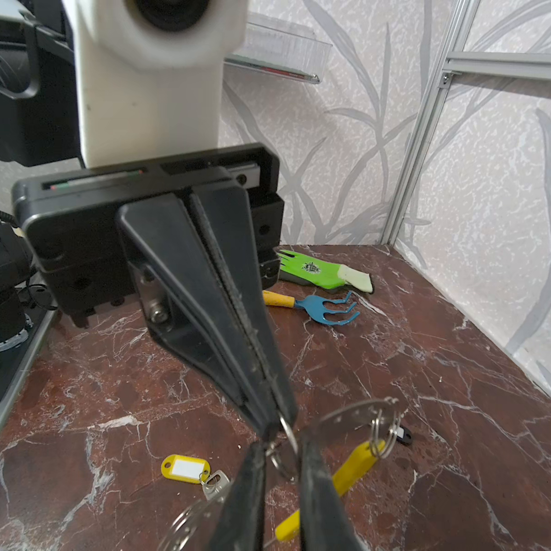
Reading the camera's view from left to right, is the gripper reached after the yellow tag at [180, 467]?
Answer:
yes
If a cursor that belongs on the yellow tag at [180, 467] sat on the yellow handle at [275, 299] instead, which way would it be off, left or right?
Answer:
right
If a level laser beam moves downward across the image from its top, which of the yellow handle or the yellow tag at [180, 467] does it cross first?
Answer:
the yellow handle
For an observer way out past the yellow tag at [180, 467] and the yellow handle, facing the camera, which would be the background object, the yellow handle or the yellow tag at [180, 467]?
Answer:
the yellow tag
